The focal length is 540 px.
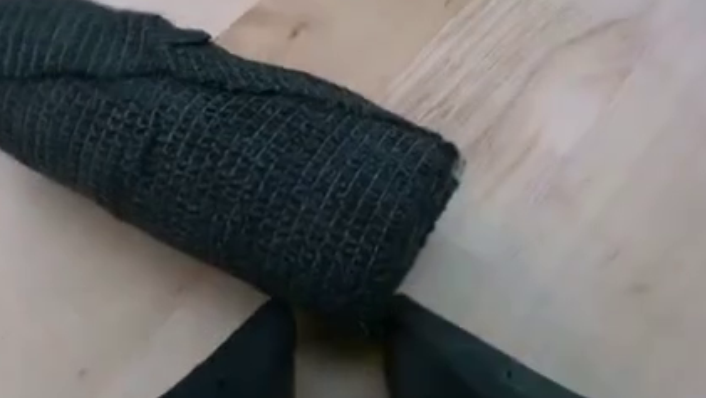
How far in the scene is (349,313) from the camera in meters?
0.095

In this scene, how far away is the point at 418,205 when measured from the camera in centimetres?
9.4

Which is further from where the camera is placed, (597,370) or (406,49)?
(406,49)

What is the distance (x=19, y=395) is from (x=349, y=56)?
0.114 m

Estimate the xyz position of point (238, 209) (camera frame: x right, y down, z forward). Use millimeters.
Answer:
(-19, 2, 90)

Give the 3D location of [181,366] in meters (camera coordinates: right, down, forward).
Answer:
(-0.035, 0.034, 0.107)

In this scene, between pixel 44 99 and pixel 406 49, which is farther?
pixel 406 49

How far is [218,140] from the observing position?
0.300 feet

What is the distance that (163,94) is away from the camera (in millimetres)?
93

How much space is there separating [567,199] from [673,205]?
2.4 centimetres

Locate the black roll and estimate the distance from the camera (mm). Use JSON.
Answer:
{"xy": [192, 148], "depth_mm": 91}

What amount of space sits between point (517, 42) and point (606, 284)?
7.0 centimetres

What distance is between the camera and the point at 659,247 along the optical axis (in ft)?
0.420

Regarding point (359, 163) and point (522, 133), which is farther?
point (522, 133)

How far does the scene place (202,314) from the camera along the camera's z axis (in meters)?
0.112

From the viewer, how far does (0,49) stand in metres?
0.095

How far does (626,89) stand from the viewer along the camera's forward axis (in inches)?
5.88

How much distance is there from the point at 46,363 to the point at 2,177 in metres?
0.050
